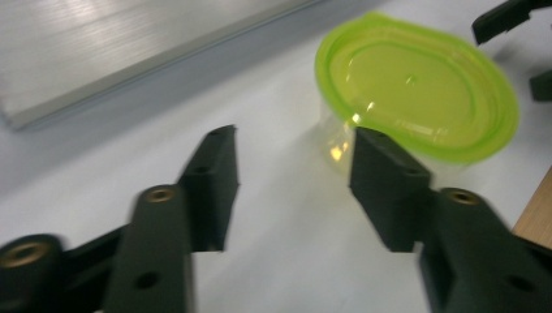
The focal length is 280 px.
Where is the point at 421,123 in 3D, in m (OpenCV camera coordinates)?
(0.074, -0.017, 0.144)

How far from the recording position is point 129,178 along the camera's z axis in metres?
0.171

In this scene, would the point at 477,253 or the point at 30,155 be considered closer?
the point at 477,253

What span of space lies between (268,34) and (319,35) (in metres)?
0.049

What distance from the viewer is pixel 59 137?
18.2cm

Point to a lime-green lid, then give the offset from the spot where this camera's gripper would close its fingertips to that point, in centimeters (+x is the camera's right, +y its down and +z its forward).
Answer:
[417, 98], offset (6.7, -3.4, 4.2)

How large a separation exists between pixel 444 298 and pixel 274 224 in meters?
0.109

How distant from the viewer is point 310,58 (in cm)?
24.9

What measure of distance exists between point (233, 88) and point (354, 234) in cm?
13.8

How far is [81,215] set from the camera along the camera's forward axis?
0.509 ft

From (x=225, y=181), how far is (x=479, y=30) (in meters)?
0.276

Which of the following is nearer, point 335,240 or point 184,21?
point 335,240

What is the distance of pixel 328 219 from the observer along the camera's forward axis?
6.59 inches

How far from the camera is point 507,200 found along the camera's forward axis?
0.187 meters

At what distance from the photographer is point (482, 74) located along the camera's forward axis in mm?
159

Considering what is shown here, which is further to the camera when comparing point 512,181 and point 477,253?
point 512,181

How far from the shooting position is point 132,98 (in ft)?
0.674

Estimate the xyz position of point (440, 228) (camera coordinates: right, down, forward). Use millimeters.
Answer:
(38, 17, 66)
